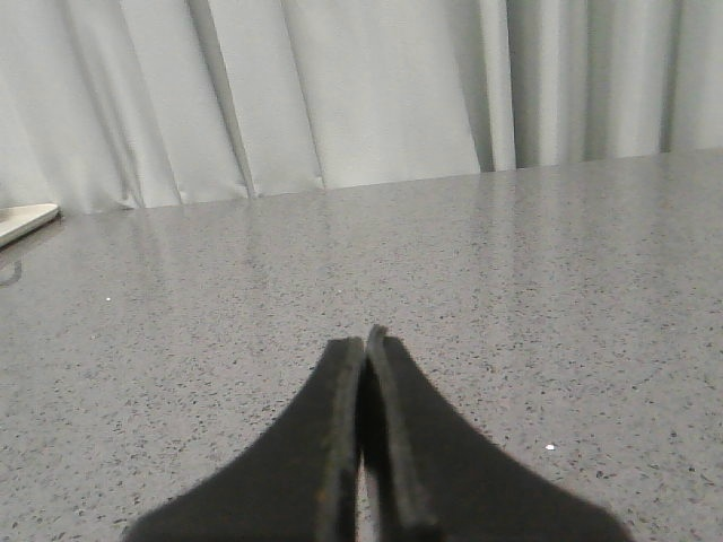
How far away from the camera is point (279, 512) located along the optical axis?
0.199 feet

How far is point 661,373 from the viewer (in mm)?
269

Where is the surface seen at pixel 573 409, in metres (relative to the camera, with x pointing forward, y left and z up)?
(0.251, -0.095, -0.074)

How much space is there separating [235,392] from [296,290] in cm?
12.7

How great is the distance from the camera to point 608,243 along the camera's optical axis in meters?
0.430

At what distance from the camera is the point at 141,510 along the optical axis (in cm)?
22.4

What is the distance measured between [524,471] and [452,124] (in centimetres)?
62.7

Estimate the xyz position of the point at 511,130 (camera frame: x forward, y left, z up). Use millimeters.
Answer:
(676, -181, 141)

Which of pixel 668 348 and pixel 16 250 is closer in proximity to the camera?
pixel 668 348

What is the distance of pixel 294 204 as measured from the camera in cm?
65.0

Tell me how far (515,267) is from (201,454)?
0.253 metres

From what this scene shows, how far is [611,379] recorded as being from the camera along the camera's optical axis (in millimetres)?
268

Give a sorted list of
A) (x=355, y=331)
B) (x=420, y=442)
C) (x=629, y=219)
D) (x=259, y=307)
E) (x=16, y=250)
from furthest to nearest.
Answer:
(x=16, y=250) > (x=629, y=219) > (x=259, y=307) > (x=355, y=331) > (x=420, y=442)

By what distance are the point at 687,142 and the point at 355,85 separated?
422 mm

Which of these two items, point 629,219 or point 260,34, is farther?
point 260,34

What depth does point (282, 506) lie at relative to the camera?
6.2 cm

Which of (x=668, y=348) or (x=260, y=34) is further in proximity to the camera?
(x=260, y=34)

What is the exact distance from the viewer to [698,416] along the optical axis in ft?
0.781

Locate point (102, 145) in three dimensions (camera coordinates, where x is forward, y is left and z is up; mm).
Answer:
(685, 319, 124)

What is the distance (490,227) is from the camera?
49.4 centimetres

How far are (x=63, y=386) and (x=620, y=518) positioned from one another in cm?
29.3

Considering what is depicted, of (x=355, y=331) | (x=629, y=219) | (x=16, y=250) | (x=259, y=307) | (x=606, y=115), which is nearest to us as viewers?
(x=355, y=331)

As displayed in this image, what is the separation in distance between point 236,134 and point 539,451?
546 mm
